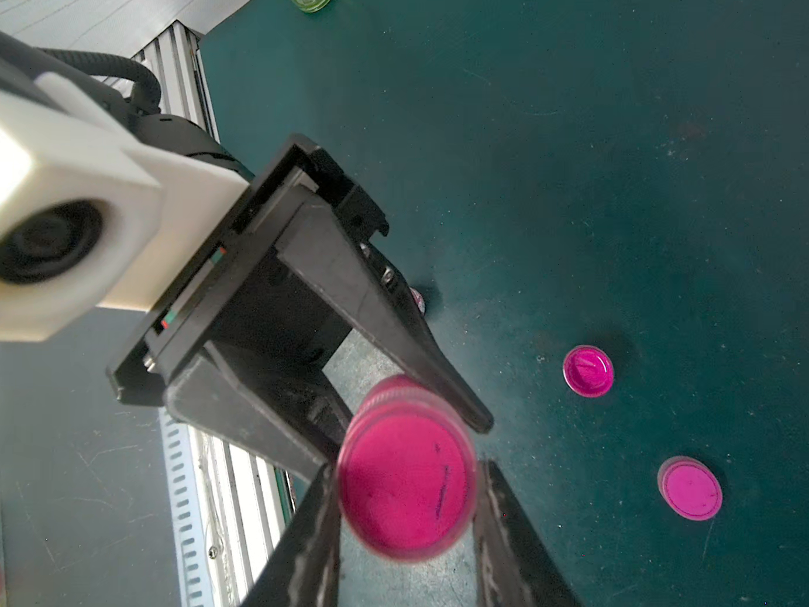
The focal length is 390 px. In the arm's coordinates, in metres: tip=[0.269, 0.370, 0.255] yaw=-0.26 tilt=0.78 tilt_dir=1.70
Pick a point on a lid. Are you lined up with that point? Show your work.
Lid: at (408, 484)
Going straight down, the gripper lands at: (401, 486)
Error right in the picture ≈ 0.005 m
Error up in the picture ≈ 0.002 m
Picture right, in the arm's axes = (cos(yaw), sin(yaw)) = (cos(-0.26), sin(-0.26)) = (0.966, -0.257)
Picture up, in the arm's axes = (-sin(yaw), cos(yaw)) = (0.257, 0.966)
Move = error right * picture right + error up * picture up = 0.005 * (0.966, -0.257) + 0.002 * (0.257, 0.966) = (0.005, 0.001) m
New position = tip + move = (0.269, 0.370) + (0.005, 0.001) = (0.274, 0.371) m
Length of the move = sqrt(0.005^2 + 0.001^2) = 0.005 m
Lined up (within 0.02 m)? 0.005 < 0.02, so yes
